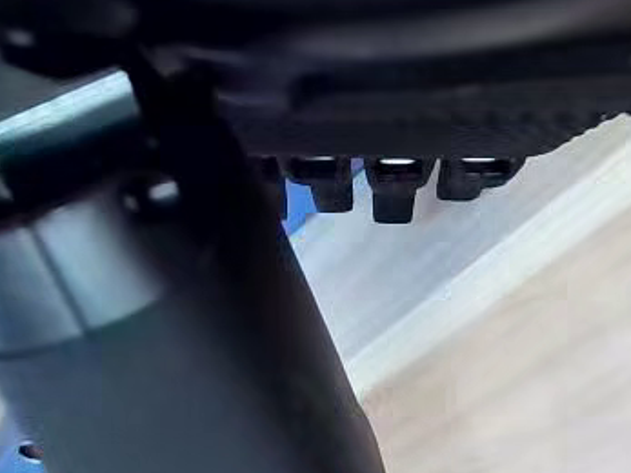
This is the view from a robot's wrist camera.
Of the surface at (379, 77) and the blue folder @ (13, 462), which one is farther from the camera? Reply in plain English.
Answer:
That would be the blue folder @ (13, 462).
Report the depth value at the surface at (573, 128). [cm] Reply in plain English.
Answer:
Somewhere near 6.6cm.
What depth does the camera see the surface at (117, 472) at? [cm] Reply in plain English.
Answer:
Close to 5.4cm.
